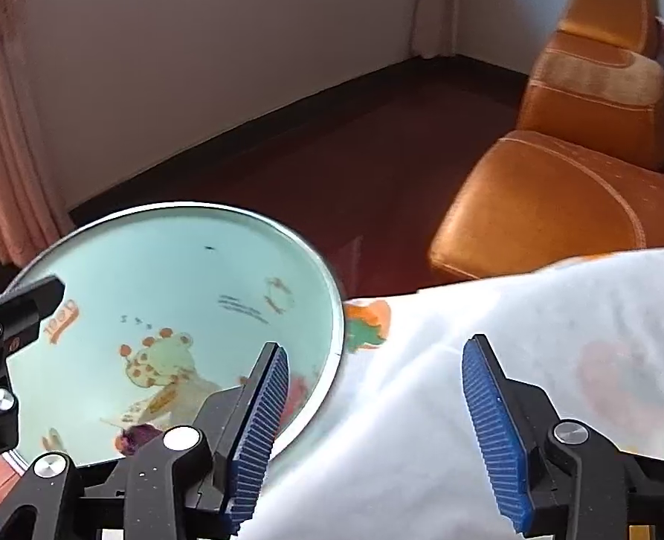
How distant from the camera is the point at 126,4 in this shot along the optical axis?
966mm

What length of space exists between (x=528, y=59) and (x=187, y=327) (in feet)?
8.185

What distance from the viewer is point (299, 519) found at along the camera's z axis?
0.483ft

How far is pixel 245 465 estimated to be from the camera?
0.081 m

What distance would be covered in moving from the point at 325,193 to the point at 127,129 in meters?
0.655

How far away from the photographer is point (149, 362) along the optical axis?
1.256 ft

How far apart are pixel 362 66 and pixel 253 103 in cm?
69.7

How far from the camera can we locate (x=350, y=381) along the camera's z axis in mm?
217

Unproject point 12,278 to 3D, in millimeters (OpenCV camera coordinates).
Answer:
(-838, 39, 989)

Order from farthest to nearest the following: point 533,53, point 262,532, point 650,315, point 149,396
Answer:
point 533,53, point 149,396, point 650,315, point 262,532

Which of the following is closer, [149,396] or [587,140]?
[149,396]

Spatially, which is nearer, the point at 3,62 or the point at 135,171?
the point at 3,62

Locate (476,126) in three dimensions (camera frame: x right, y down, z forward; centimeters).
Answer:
(65.7, -65.6, 195.9)

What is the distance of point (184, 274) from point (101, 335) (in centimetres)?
8.7

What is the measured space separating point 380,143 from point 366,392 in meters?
1.656

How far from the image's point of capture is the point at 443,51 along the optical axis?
2305mm

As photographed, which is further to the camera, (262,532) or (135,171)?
(135,171)

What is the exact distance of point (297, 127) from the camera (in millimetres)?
1797

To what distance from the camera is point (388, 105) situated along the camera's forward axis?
2.069m

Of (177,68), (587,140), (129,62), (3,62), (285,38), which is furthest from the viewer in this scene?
(285,38)

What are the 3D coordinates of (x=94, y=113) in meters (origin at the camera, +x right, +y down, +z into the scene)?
(-0.643, -0.402, 1.061)

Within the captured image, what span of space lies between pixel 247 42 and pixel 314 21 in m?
0.359

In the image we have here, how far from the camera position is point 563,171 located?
0.817 metres
